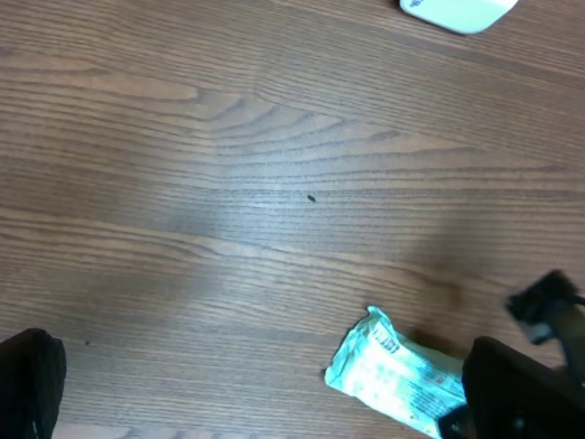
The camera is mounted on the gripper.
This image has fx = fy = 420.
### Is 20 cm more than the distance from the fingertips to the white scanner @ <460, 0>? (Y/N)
N

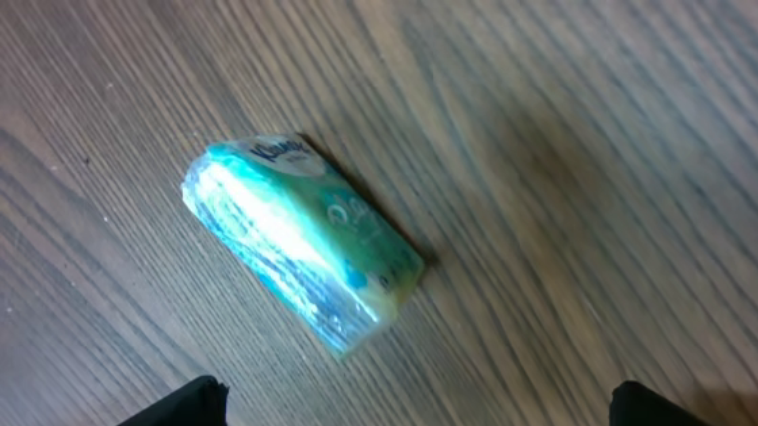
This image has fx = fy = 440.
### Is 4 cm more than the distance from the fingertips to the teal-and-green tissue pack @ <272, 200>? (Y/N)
N

